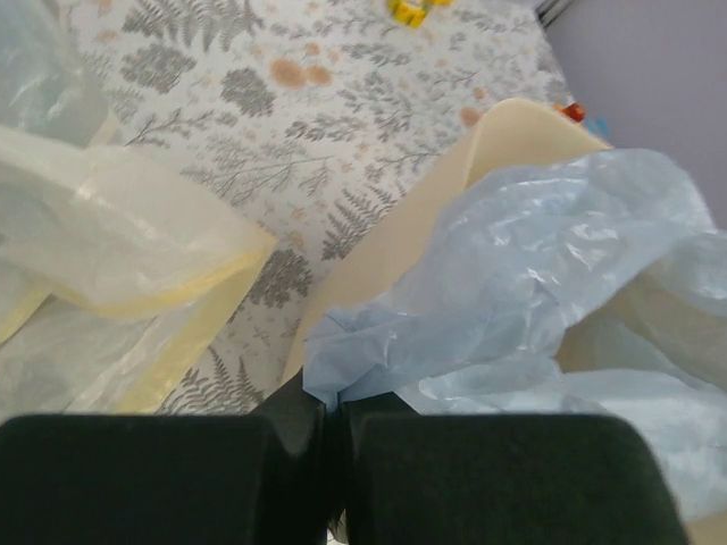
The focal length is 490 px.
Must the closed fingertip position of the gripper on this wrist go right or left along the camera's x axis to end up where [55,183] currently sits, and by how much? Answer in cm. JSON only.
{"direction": "left", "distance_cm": 11.8}

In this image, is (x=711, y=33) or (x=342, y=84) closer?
(x=342, y=84)

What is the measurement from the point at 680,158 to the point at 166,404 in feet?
2.559

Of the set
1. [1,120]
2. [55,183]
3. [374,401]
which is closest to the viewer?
[374,401]

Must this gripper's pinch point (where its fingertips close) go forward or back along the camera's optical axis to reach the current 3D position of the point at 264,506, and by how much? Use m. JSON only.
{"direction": "back", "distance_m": 0.111}

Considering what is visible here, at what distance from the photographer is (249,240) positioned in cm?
27.0

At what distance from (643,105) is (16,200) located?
0.852 meters

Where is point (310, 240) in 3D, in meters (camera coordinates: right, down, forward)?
(-0.053, -0.032, 0.488)

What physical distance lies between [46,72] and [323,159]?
303 millimetres

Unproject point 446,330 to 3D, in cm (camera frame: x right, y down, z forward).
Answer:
(1.7, 1.2, 10.2)

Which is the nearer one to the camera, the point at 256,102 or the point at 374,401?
the point at 374,401

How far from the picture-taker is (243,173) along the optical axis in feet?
1.569

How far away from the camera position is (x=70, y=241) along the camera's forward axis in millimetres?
225

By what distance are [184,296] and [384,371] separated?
172 mm

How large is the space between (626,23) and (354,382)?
900 mm

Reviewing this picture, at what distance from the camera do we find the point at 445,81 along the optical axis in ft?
2.205

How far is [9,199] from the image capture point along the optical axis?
0.687 feet

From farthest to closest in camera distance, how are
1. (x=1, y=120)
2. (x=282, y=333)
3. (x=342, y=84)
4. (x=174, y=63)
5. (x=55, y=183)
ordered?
(x=342, y=84), (x=174, y=63), (x=282, y=333), (x=1, y=120), (x=55, y=183)

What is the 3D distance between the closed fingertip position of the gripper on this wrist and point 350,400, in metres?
0.056

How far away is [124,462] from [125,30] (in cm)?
55.2

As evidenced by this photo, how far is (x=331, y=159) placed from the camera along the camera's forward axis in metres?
0.534

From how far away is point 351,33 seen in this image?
0.618m

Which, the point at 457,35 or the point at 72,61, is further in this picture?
the point at 457,35

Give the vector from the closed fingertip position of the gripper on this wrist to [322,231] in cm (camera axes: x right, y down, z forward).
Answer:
(-3.5, -6.2, 34.8)

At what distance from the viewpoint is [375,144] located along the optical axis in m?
0.573

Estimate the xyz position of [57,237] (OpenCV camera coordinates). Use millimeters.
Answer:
(-148, -17, 228)

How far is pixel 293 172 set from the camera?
506 mm
